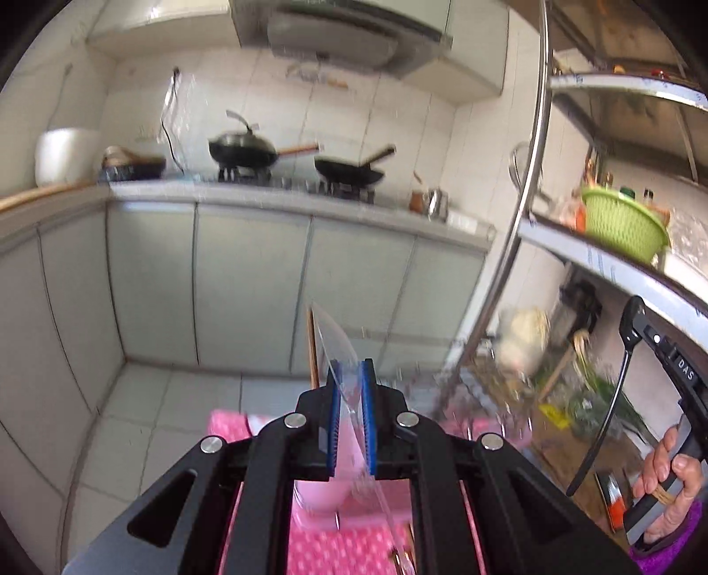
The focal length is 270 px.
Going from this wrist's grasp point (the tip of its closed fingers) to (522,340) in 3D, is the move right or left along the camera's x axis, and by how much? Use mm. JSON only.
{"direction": "right", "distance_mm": 376}

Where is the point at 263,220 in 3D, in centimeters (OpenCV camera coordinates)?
(-28.7, -26.0, 82.7)

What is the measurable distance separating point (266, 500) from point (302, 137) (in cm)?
146.7

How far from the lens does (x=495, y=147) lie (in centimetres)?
102.3

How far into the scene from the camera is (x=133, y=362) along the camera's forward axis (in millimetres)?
922

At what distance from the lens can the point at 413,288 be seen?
1.09 meters

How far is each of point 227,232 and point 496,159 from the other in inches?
47.15

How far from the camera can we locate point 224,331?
0.96 meters

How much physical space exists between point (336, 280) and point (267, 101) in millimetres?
1011

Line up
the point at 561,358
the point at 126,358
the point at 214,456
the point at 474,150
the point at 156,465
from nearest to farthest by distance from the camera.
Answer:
the point at 214,456 → the point at 561,358 → the point at 156,465 → the point at 126,358 → the point at 474,150

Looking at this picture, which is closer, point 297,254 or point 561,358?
point 561,358

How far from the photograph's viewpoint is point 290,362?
110.8 cm

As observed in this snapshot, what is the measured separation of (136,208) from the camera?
67.0cm

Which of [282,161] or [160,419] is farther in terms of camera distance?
[282,161]

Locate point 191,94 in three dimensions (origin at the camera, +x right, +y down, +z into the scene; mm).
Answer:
(-830, -1060, 916)

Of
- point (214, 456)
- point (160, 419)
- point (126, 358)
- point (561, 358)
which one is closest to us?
point (214, 456)

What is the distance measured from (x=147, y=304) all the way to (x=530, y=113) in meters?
1.77

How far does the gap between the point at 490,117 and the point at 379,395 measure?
59.32 inches

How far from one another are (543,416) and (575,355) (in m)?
0.17

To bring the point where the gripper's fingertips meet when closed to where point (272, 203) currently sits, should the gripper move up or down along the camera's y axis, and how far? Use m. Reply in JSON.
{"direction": "up", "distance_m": 0.340}

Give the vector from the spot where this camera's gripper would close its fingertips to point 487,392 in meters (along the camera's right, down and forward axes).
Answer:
(0.308, 0.176, 0.408)

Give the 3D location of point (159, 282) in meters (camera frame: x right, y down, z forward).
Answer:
(-0.698, -0.064, 0.807)

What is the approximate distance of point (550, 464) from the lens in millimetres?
346

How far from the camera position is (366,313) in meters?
1.08

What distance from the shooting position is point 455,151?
132.7 centimetres

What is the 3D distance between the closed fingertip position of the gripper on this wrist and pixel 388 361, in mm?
1120

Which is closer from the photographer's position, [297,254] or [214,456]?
[214,456]
